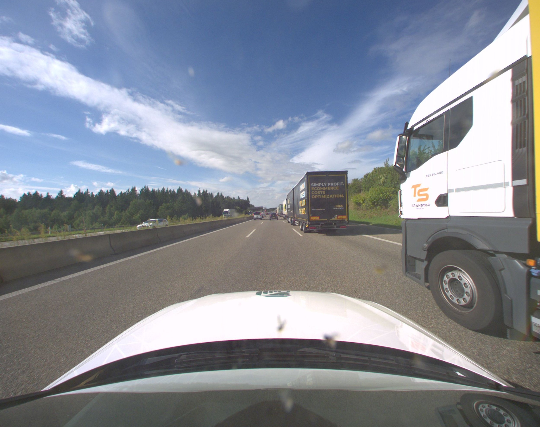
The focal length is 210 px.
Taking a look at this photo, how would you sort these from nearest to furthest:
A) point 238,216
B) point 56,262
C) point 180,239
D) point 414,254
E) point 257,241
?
1. point 414,254
2. point 56,262
3. point 257,241
4. point 180,239
5. point 238,216

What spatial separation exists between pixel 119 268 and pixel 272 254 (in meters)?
4.78

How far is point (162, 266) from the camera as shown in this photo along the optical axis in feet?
20.5

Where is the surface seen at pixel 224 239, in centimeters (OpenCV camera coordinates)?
(-277, 156, 1267)

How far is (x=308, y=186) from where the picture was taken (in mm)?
13025

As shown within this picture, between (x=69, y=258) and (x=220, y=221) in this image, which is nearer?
(x=69, y=258)

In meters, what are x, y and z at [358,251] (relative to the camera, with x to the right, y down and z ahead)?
(3.34, 1.41, 7.95)

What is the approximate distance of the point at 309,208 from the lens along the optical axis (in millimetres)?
13003

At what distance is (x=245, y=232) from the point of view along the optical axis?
16.7 m

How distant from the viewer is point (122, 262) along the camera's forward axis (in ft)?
22.8

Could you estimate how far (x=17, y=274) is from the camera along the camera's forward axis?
539 centimetres

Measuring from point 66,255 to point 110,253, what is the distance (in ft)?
5.30

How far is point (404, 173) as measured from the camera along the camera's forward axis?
380 centimetres

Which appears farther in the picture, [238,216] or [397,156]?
[238,216]

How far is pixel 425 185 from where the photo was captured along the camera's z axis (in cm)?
341

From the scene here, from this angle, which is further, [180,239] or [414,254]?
[180,239]

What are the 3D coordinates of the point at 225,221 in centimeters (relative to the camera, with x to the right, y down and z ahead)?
(-632, 107, 2940)

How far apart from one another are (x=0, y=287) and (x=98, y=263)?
224cm

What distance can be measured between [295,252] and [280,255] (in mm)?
863

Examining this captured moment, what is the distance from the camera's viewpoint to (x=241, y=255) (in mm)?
7600

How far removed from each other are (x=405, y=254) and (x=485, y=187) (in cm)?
189

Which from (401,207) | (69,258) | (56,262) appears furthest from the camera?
(69,258)

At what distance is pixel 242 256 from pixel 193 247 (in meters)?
3.74
